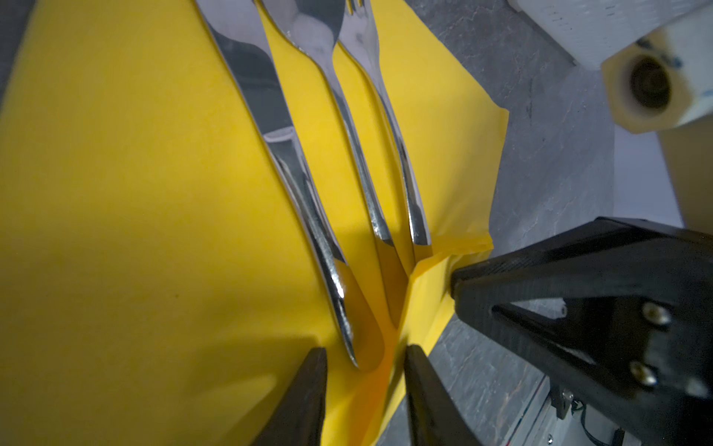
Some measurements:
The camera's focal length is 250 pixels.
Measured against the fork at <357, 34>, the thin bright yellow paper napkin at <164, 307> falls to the left in the image.
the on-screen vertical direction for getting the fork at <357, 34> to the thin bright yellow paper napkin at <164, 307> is down
